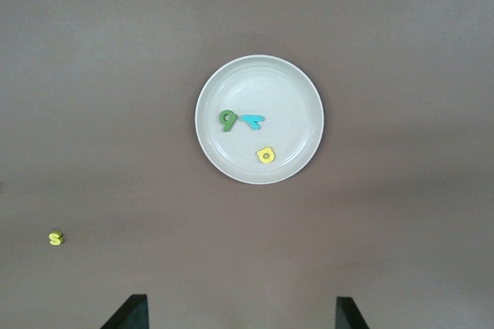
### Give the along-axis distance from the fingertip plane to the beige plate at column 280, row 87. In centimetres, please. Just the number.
35.0

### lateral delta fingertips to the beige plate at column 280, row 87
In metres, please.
right 0.037

